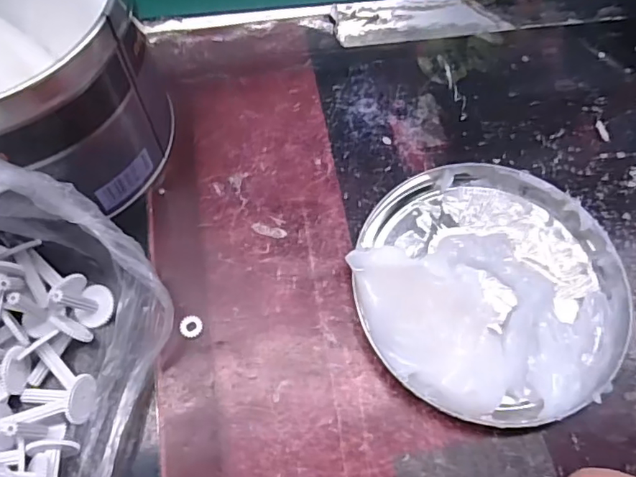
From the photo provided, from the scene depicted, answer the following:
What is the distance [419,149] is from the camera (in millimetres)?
301

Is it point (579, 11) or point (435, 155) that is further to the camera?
point (579, 11)

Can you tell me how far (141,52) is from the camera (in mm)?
235

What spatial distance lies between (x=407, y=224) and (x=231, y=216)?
3.64 inches

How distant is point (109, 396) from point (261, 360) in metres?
0.069

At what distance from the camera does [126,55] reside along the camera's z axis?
22.1cm

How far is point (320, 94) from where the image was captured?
1.027 feet

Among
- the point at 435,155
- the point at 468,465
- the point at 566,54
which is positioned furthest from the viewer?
the point at 566,54

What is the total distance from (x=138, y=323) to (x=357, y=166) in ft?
0.464

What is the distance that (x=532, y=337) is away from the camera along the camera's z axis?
0.832ft

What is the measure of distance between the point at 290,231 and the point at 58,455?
145mm

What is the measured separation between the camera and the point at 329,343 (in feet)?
0.832

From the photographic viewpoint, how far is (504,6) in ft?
1.146

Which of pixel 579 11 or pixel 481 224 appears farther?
pixel 579 11

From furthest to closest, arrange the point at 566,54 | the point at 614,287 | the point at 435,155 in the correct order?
the point at 566,54 → the point at 435,155 → the point at 614,287

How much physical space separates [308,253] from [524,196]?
122mm

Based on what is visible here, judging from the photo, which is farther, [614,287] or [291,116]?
[291,116]

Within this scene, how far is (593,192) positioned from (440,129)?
0.089 metres

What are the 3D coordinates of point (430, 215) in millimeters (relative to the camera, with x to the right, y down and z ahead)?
(60, -12, 284)

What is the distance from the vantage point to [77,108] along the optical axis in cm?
23.9

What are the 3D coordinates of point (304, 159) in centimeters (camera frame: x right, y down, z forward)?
(-0.8, -4.4, 29.4)

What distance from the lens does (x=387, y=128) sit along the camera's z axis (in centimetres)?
30.6

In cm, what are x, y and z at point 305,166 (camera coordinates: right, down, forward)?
(-0.7, -4.0, 29.3)
